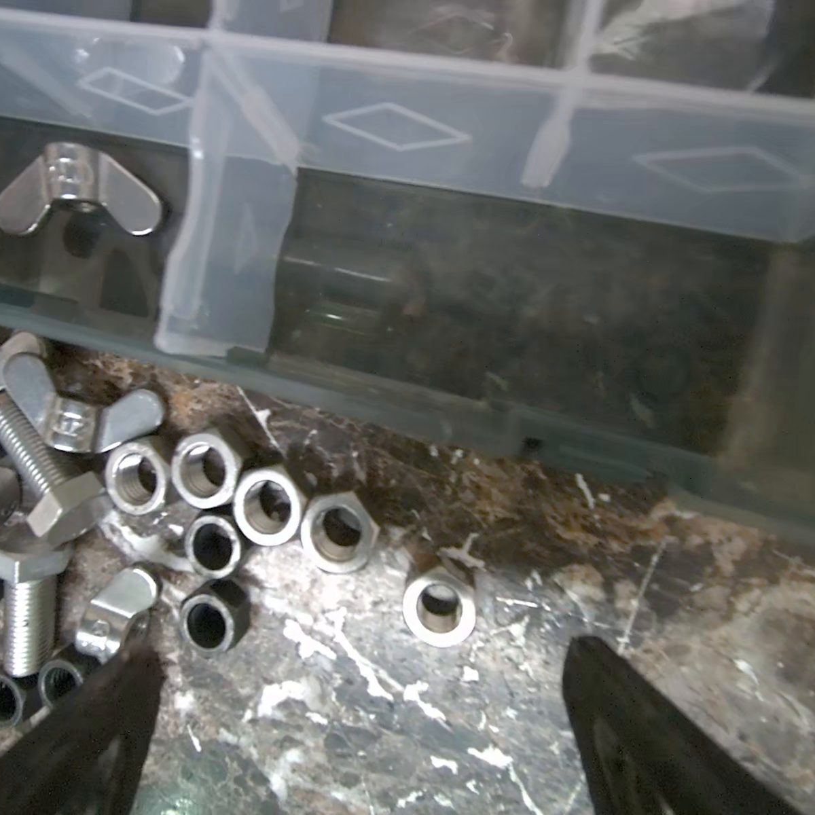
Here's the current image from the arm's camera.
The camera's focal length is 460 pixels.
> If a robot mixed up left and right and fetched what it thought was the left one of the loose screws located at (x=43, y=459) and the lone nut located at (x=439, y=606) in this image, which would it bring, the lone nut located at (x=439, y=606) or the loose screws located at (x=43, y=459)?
The lone nut
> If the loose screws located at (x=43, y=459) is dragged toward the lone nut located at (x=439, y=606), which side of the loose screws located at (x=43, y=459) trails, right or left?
Left
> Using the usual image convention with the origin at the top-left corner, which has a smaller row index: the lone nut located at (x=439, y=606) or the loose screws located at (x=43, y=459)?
The loose screws
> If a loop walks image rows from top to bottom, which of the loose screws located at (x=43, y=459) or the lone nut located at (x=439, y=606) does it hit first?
The loose screws
